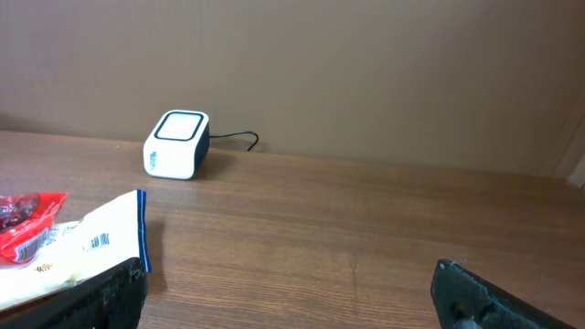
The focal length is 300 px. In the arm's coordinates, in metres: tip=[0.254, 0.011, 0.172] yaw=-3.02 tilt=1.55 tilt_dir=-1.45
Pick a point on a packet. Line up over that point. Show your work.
Packet: at (88, 245)
Going straight down, the gripper lands: below the picture
Error right in the picture: about -0.190 m
Error up in the picture: about 0.154 m
Picture right, in the arm's axes = (cos(yaw), sin(yaw)) = (cos(-3.02), sin(-3.02)) = (-0.993, -0.121)
Picture up, in the arm's axes = (-sin(yaw), cos(yaw)) = (0.121, -0.993)
Move = error right * picture right + error up * picture up = -0.190 * (-0.993, -0.121) + 0.154 * (0.121, -0.993) = (0.207, -0.130) m
New position = tip + move = (0.254, 0.011) + (0.207, -0.130) = (0.461, -0.119) m
Length of the move = sqrt(0.207^2 + (-0.130)^2) = 0.244 m
Lined up before moving (within 0.02 m)? 0.244 >= 0.02, so no
